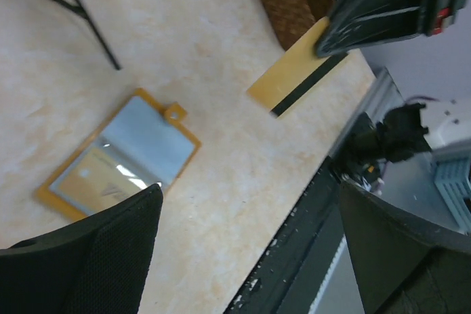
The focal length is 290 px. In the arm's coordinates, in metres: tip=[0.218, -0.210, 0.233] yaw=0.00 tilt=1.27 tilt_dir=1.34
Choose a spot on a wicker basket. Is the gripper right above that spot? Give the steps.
Wicker basket: at (296, 7)
Where the gripper would land: (134, 221)
Gap right in the image ~ 0.202 m
Gap up in the image ~ 0.361 m
Image right, in the arm's axes = (cos(yaw), sin(yaw)) = (cos(0.00), sin(0.00)) = (1.000, 0.000)
Image up, in the arm's axes = (-sin(yaw), cos(yaw)) = (0.000, 1.000)
Move = gap right * image right + gap up * image up = 0.202 * (1.000, 0.000) + 0.361 * (0.000, 1.000) = (0.202, 0.361) m
Target = tip + move = (0.218, -0.210) + (0.202, 0.361) = (0.420, 0.151) m
Length of the move = sqrt(0.202**2 + 0.361**2) = 0.414 m
Lined up (within 0.02 m)? 0.414 >= 0.02, so no
